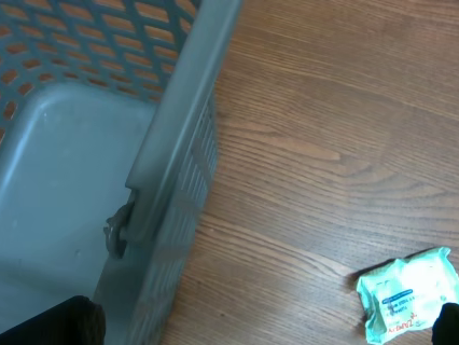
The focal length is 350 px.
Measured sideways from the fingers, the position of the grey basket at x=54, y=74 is 23.2 centimetres to the left.
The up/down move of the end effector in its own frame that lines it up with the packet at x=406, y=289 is 17.8 centimetres down.
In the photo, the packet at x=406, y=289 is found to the right of the gripper.
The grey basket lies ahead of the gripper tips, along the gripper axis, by 33.0 centimetres.
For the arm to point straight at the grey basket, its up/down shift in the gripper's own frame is 2.3 centimetres up.
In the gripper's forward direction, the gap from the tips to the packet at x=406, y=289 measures 21.5 centimetres.
